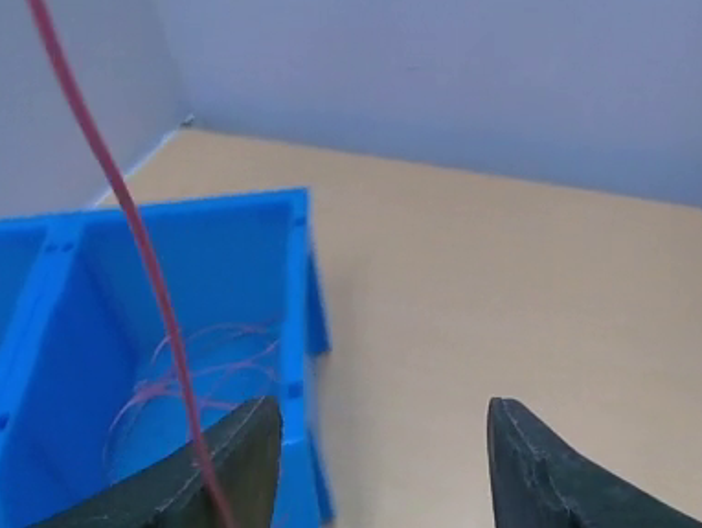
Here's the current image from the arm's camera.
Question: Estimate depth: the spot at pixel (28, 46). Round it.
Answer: Looks like 0.61 m.

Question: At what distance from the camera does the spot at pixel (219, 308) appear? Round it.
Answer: About 0.51 m from the camera.

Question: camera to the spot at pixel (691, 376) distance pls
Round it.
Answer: It's 0.46 m away.

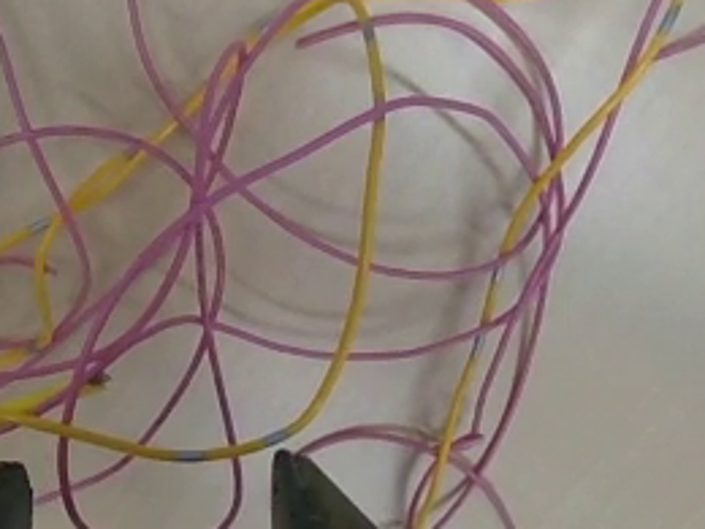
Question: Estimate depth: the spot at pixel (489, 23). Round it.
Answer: Looks like 0.19 m.

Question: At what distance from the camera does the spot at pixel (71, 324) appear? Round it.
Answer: About 0.19 m from the camera.

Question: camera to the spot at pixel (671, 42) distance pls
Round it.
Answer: It's 0.20 m away.

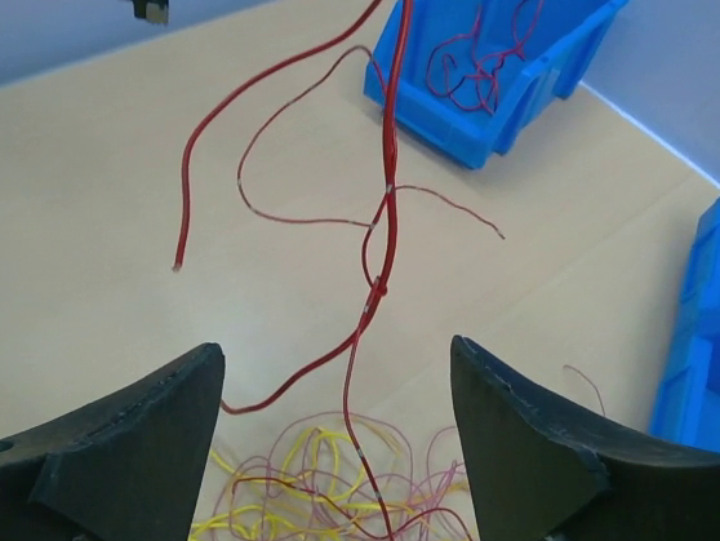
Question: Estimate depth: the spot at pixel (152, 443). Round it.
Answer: Looks like 0.10 m.

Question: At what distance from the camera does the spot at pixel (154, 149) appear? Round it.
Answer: About 0.51 m from the camera.

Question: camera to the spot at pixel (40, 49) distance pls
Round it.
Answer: It's 0.59 m away.

